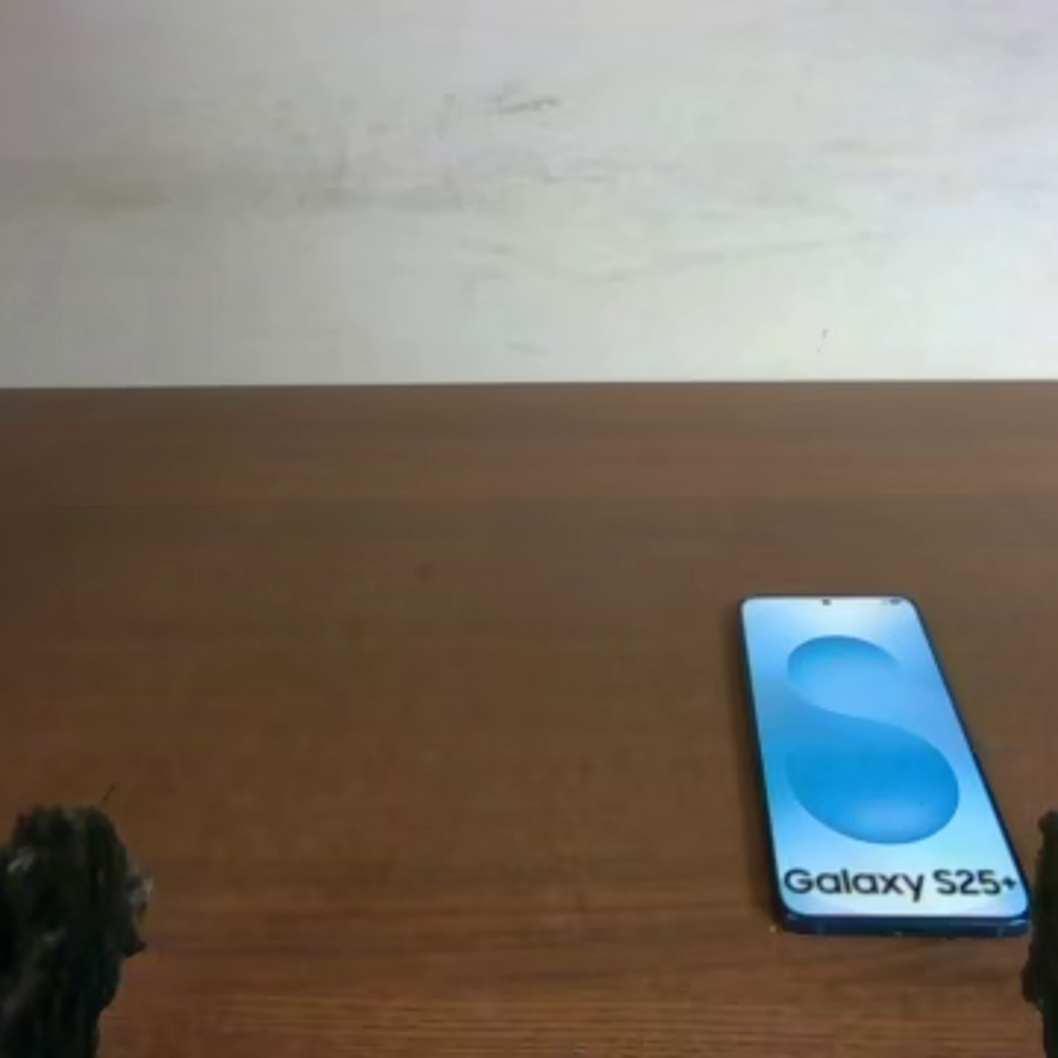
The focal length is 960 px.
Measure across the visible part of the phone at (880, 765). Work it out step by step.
Real size ≈ 7.5 cm
Endpoints: (761, 781), (974, 754)
Size in pixels = √((974 − 761)² + (781 − 754)²) = 215 px
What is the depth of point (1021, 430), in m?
0.557
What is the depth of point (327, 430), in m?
0.572
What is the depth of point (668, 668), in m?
0.382
